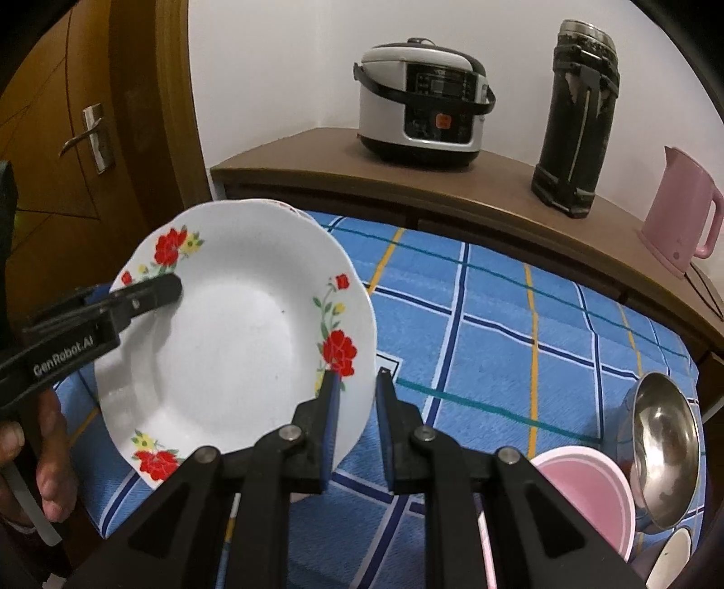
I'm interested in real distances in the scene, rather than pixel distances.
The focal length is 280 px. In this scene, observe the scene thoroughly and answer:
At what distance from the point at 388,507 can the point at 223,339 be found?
14.0 cm

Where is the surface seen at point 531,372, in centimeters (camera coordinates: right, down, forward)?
(14.7, 5.1, 19.0)

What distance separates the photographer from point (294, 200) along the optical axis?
40.2 cm

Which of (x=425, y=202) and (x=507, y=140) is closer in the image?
(x=425, y=202)

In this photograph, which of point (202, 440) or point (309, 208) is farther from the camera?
point (309, 208)

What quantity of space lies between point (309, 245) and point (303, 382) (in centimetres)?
7.4

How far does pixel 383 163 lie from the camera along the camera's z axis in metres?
0.387

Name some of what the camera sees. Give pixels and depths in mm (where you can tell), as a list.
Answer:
- blue checked worktop (498,326): 222 mm
- pink bowl (588,480)

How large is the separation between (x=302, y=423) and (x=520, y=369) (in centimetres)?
18.7

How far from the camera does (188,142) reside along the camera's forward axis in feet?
1.112

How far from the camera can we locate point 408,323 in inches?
8.89

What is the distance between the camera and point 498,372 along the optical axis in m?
0.191

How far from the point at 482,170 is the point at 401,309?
35.0cm

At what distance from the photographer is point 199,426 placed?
13.4cm

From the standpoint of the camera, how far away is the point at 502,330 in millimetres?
219

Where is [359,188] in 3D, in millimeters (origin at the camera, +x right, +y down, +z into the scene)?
(8, -164, 349)

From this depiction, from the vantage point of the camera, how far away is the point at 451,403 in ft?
0.577

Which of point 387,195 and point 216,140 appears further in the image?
point 216,140
